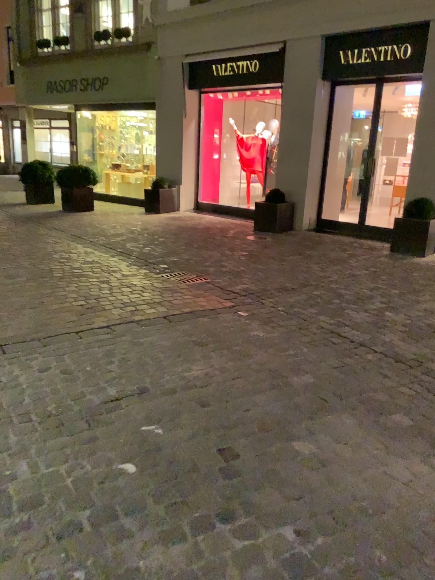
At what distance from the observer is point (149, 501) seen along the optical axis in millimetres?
1756

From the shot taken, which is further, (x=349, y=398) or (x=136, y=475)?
(x=349, y=398)

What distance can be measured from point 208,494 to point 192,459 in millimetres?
219

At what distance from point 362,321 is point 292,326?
642mm

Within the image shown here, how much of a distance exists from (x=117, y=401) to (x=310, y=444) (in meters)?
0.98

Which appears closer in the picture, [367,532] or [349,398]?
[367,532]

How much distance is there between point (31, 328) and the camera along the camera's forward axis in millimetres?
3430

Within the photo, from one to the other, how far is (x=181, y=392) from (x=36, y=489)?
3.10 ft

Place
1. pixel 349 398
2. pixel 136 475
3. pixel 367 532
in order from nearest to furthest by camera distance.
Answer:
pixel 367 532
pixel 136 475
pixel 349 398

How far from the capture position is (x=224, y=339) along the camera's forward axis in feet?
11.0

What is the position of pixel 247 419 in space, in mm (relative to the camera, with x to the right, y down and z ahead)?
(148, 662, 2342)

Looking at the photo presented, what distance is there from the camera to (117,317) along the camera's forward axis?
3727mm

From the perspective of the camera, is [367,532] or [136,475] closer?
[367,532]

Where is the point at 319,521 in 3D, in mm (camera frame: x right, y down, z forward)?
(363, 838, 1693)

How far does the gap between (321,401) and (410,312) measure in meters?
2.04

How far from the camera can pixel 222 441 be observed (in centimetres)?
214

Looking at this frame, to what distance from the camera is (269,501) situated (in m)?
1.78

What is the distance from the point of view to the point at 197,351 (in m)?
3.14

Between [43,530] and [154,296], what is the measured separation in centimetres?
278

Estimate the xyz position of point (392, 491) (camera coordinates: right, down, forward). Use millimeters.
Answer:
(686, 814, 1877)

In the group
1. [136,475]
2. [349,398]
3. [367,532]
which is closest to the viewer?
[367,532]

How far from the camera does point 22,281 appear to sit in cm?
456

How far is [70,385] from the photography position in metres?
2.62
